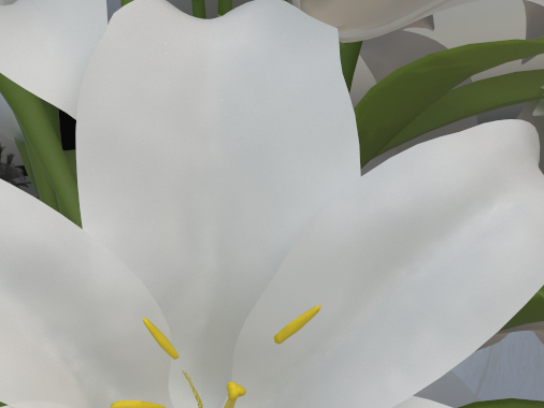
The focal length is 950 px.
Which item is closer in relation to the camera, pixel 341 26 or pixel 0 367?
pixel 0 367

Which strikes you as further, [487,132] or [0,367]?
[487,132]

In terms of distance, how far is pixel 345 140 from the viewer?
239 millimetres

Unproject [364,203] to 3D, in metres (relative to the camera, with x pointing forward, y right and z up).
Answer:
(0.23, 0.02, 0.00)

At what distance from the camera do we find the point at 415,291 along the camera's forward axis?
226 millimetres

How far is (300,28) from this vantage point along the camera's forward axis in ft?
0.81

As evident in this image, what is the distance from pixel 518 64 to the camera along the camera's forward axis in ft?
13.6

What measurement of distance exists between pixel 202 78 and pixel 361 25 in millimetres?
67

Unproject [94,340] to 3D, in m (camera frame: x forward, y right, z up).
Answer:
(0.23, -0.04, -0.03)

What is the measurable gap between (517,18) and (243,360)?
410 centimetres

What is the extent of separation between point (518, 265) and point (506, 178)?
0.07 feet

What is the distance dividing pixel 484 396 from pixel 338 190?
2310mm

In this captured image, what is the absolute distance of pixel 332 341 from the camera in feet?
0.79

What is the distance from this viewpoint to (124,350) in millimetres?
238

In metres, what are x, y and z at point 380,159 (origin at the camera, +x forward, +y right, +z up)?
(0.51, 0.06, 0.02)

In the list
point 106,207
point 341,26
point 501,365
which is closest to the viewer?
point 106,207

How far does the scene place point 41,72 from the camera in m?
0.26

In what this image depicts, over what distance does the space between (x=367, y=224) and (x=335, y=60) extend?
45mm

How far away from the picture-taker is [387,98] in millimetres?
329

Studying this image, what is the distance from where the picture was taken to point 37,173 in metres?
0.37

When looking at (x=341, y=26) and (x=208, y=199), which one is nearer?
(x=208, y=199)

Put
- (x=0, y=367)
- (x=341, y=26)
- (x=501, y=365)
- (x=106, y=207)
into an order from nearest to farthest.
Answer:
(x=0, y=367)
(x=106, y=207)
(x=341, y=26)
(x=501, y=365)

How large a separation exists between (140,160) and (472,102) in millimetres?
211
